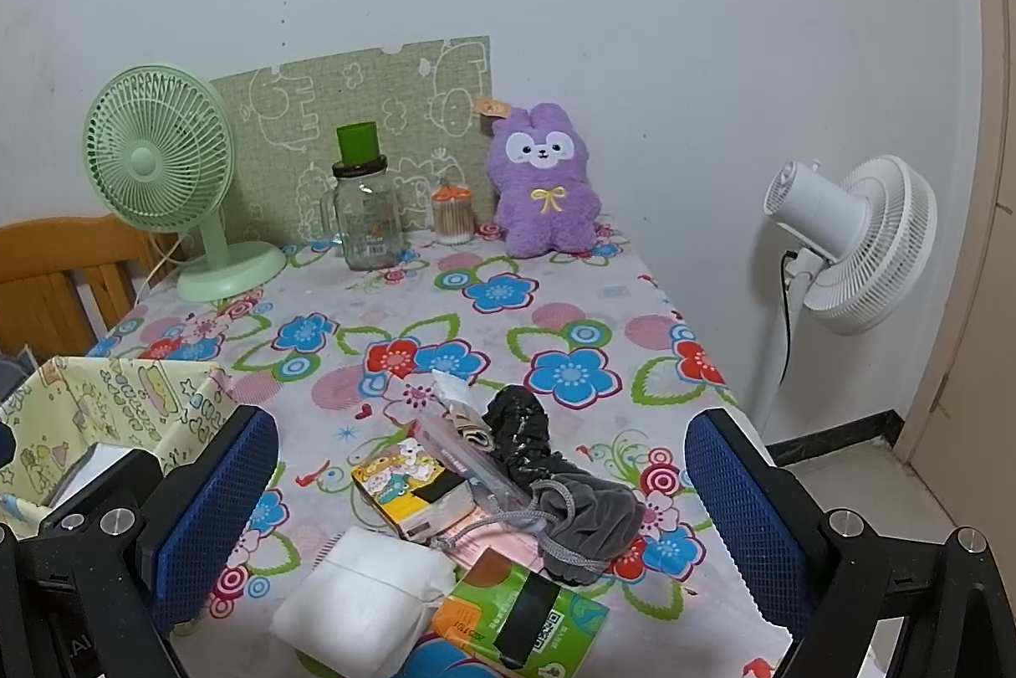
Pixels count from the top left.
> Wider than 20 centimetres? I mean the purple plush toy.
No.
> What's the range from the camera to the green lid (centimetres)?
62.5
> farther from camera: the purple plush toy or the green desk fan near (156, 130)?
purple plush toy
